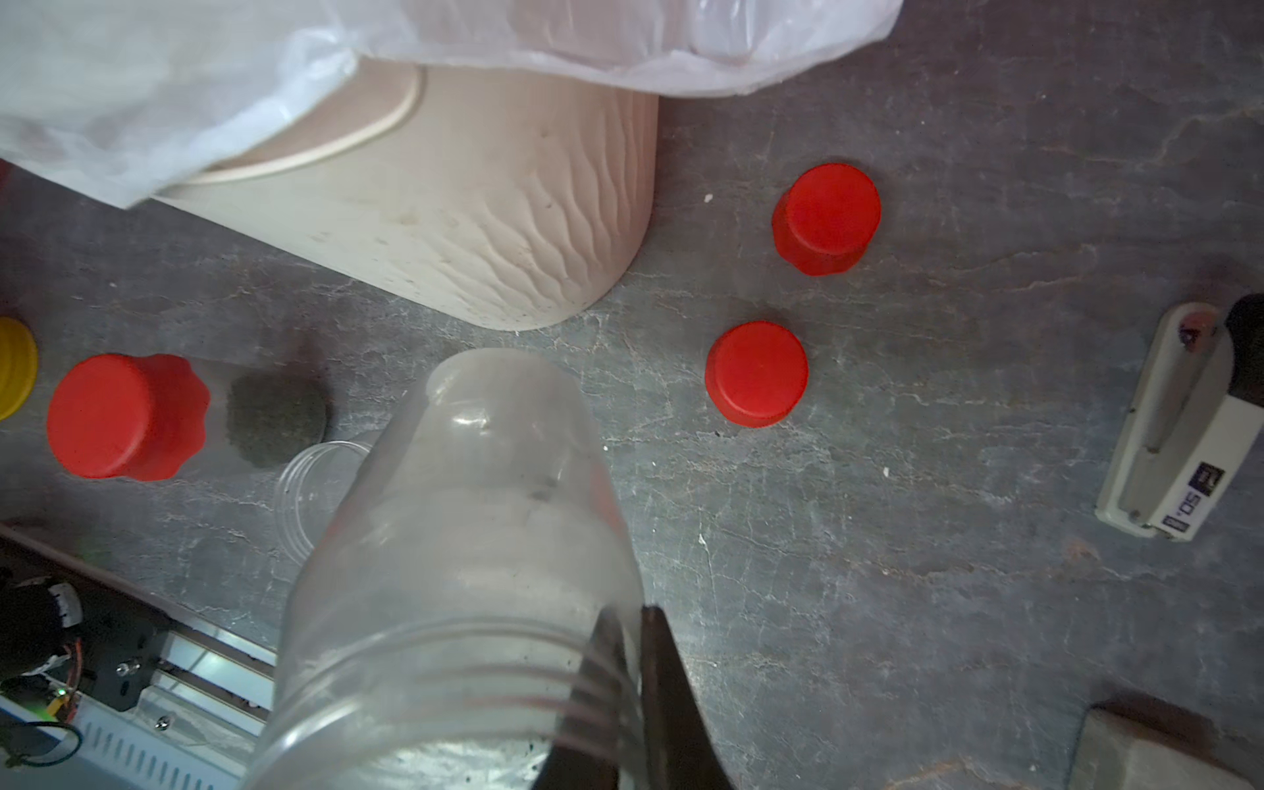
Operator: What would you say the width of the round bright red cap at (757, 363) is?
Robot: My estimate is 6.9 cm.
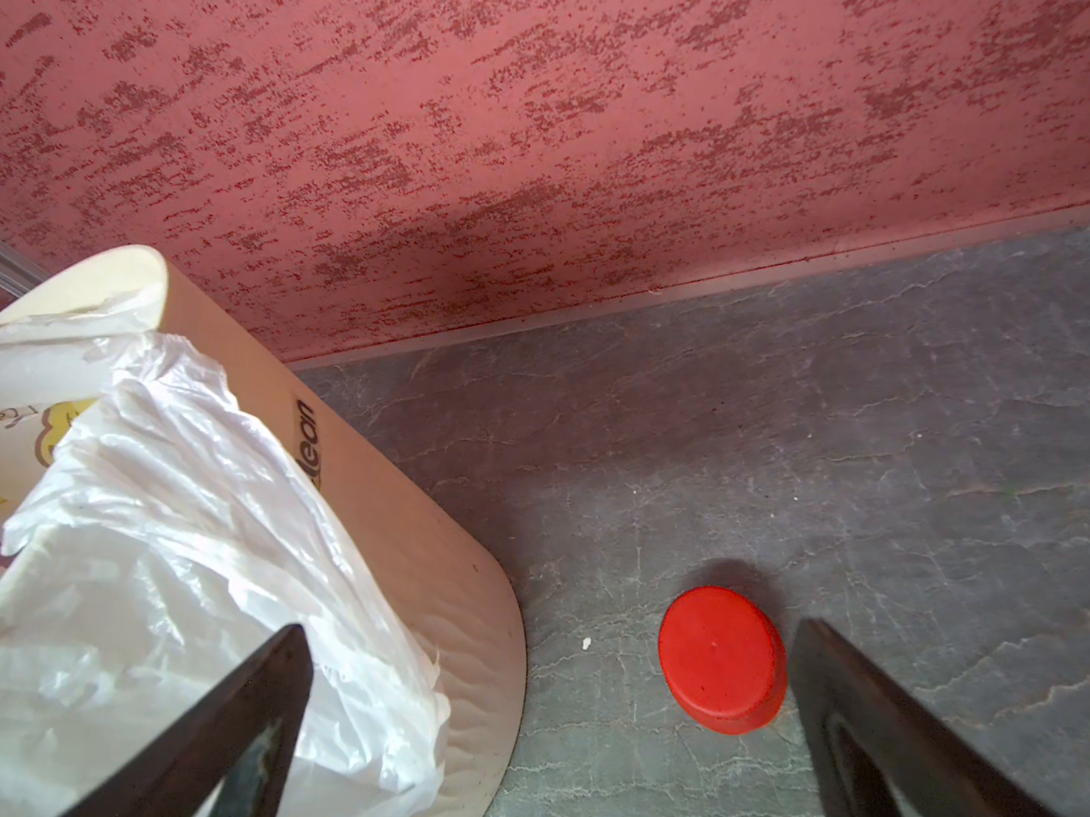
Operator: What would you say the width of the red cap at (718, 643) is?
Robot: My estimate is 6.7 cm.
